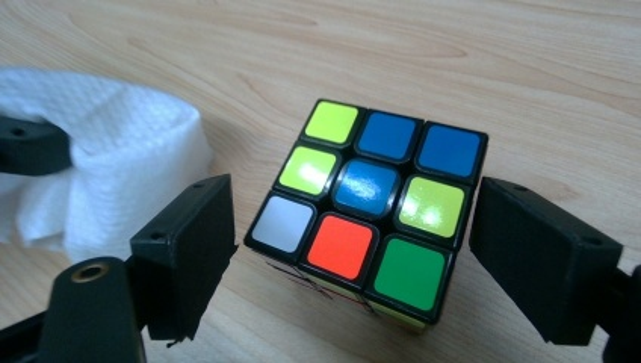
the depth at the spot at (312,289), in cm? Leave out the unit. 14.0
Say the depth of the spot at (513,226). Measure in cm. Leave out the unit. 8.1
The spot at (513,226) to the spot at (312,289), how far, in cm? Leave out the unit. 8.6
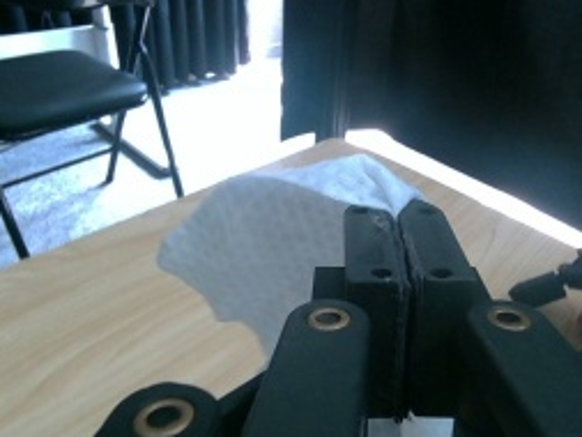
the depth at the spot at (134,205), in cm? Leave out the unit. 156.0
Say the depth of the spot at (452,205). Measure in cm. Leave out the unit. 52.2
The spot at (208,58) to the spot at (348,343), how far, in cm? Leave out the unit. 251.0
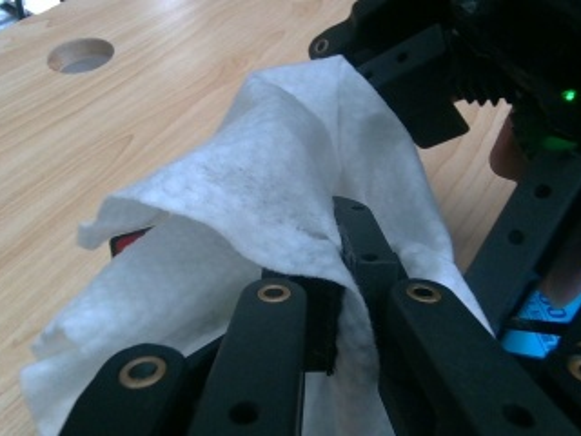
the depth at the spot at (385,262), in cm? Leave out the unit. 7.7
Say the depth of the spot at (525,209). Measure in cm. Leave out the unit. 8.0
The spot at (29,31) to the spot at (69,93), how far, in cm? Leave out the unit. 10.1
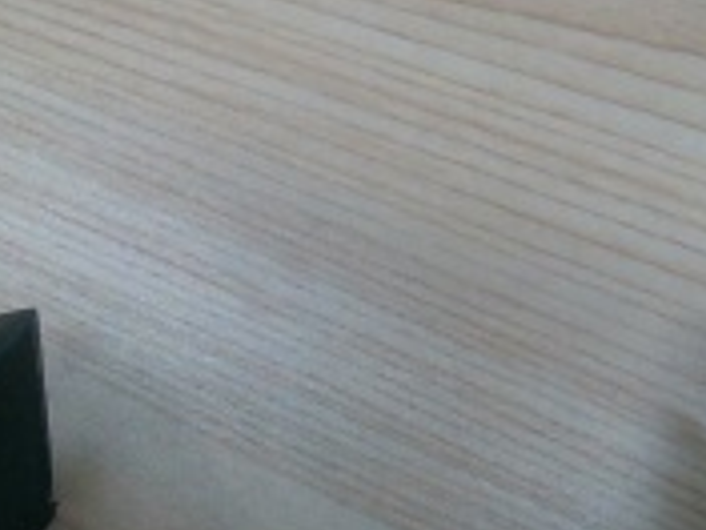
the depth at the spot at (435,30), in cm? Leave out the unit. 13.7
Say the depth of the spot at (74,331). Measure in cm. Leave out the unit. 10.8
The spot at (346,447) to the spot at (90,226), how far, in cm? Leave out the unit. 4.6
